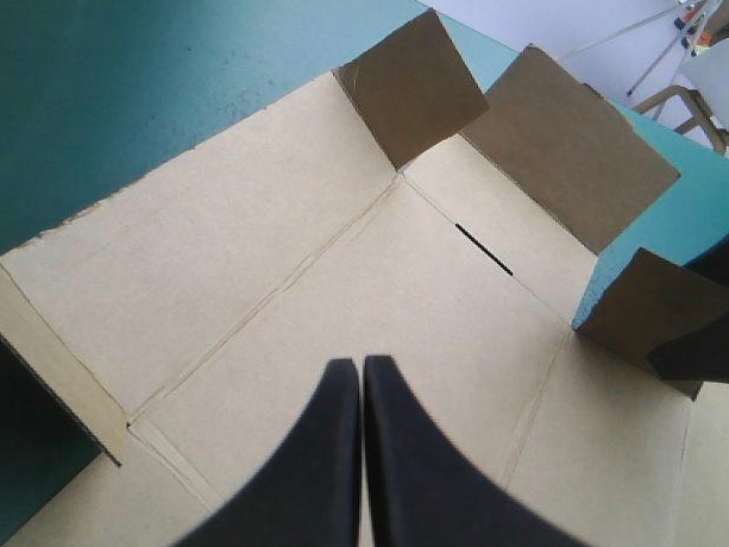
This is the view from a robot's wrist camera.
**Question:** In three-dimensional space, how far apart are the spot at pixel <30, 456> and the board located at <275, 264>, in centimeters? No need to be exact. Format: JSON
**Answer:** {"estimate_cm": 16}

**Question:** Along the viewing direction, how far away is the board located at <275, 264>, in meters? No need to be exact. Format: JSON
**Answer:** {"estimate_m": 0.37}

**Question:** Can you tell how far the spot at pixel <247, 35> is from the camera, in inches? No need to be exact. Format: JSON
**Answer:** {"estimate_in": 19}

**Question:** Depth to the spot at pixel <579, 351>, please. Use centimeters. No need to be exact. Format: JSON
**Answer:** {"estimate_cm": 45}

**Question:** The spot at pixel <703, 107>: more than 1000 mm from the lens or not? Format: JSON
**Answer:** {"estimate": true}

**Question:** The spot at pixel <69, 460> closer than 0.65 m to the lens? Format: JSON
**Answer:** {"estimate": true}

